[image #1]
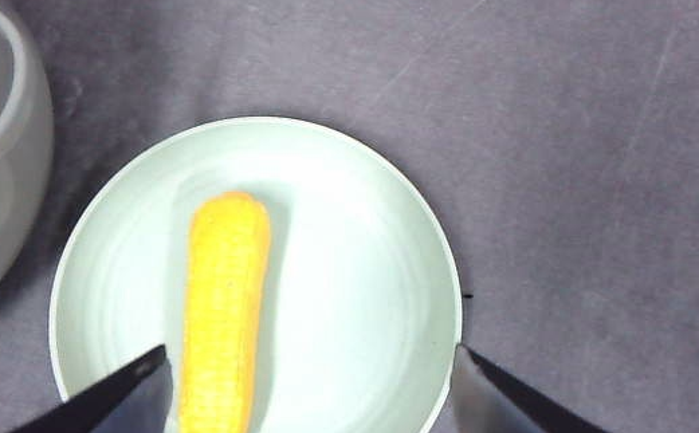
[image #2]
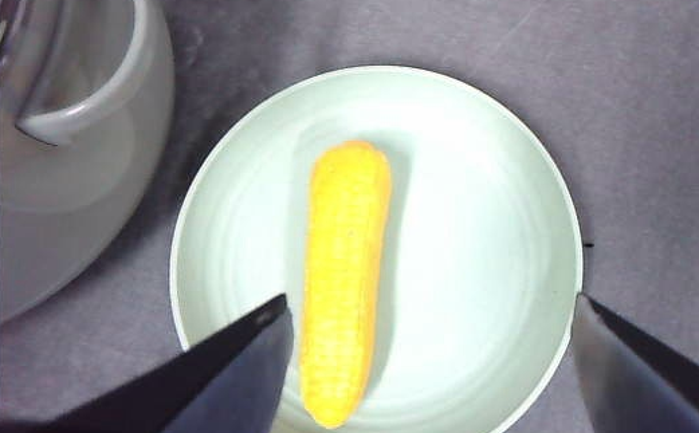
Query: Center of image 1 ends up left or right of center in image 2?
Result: Right.
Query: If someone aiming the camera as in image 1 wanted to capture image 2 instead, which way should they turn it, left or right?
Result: Left.
